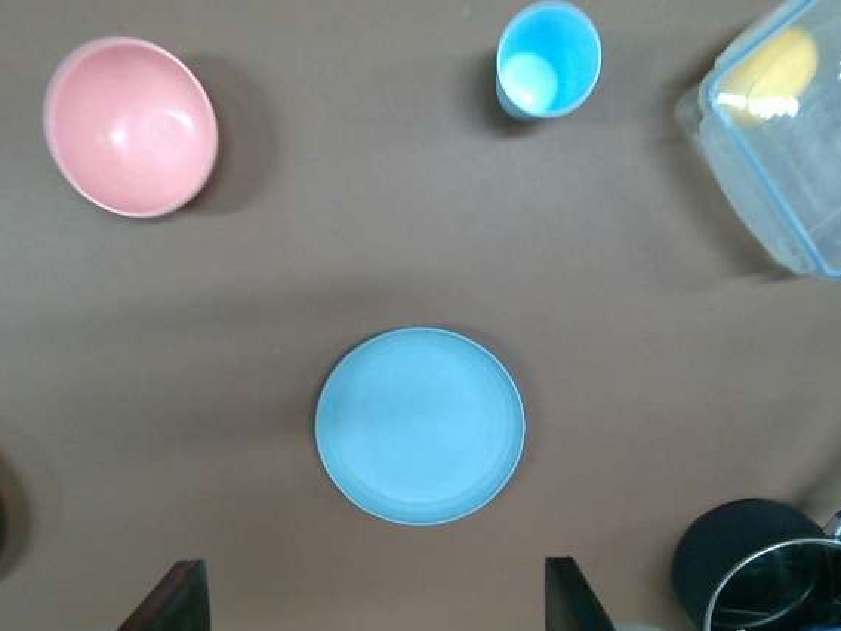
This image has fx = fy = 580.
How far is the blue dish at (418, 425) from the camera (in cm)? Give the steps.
True size ≈ 20.6 cm
Edge pixels: (316, 426), (526, 426)
Size in the image = 526 − 316 = 210 px
Distance = focal length × true size ÷ size in the image = 580 × 20.6 ÷ 210 = 56.9 cm
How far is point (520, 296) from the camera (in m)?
0.544
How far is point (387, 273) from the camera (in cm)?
54.0
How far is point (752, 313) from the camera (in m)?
0.544
